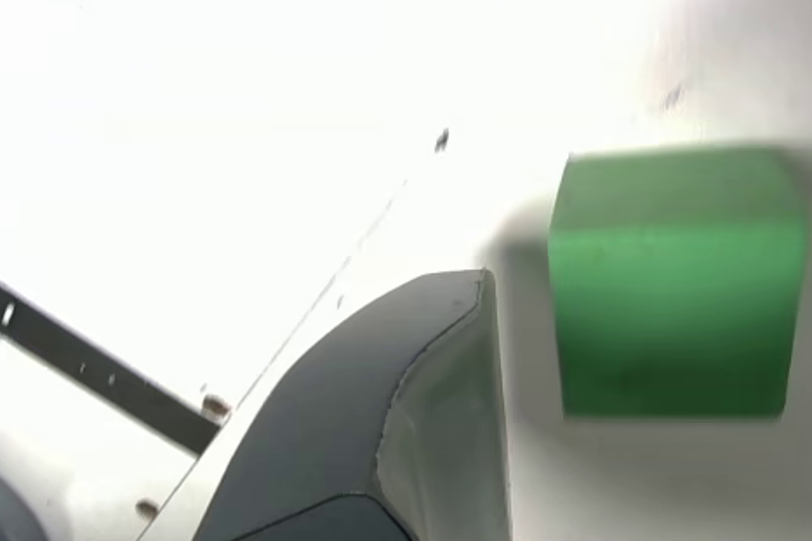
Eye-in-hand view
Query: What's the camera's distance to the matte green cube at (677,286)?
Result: 11.0 cm.
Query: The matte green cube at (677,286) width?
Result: 4.0 cm.
